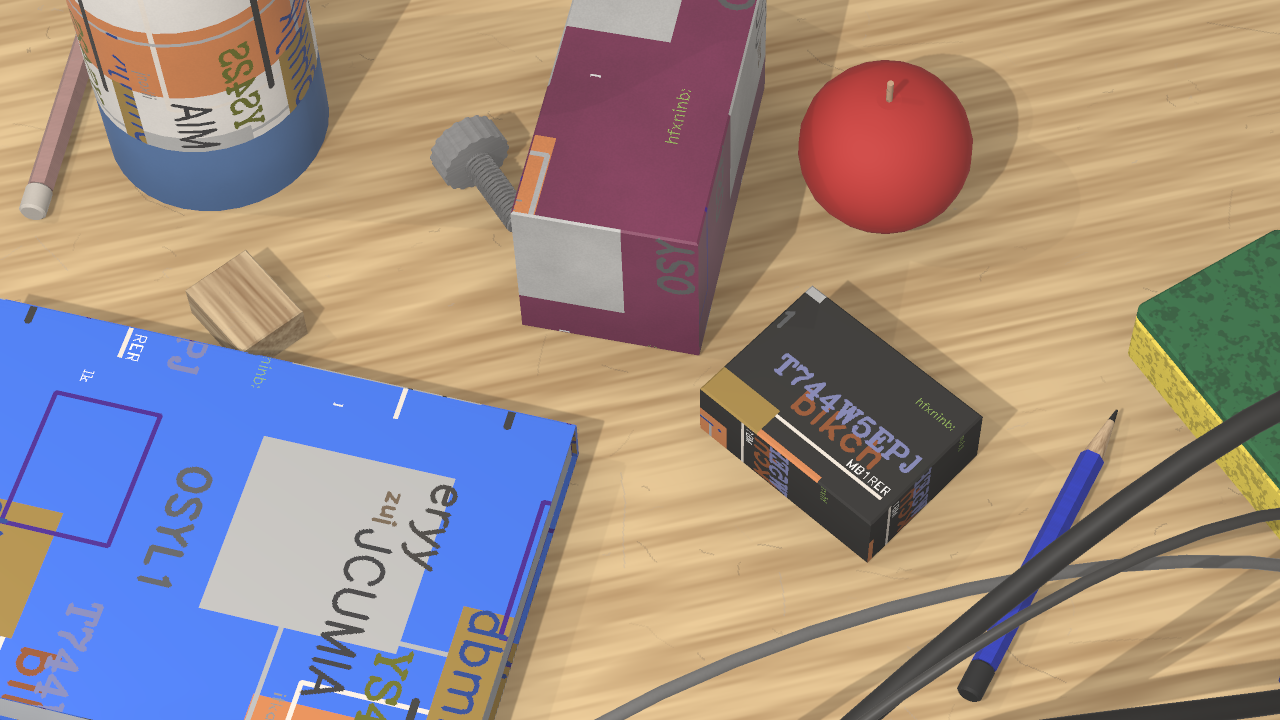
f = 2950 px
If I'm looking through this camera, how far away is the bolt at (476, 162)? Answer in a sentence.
The bolt at (476, 162) sits 113.9 centimeters from the camera.
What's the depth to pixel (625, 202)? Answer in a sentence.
Seen from the camera, pixel (625, 202) lies at a depth of 105.8 centimeters.
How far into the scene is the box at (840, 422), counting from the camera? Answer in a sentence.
Seen from the camera, the box at (840, 422) lies at a depth of 106.2 centimeters.
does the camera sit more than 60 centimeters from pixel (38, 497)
Yes.
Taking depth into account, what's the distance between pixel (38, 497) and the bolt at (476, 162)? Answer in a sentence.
From pixel (38, 497) to the bolt at (476, 162) it is 21.3 centimeters.
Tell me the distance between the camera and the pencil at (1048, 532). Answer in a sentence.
Relative to the camera, the pencil at (1048, 532) sits at a depth of 106.1 centimeters.
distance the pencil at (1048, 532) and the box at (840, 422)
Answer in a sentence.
The segment joining the pencil at (1048, 532) and the box at (840, 422) has a length of 8.5 centimeters.
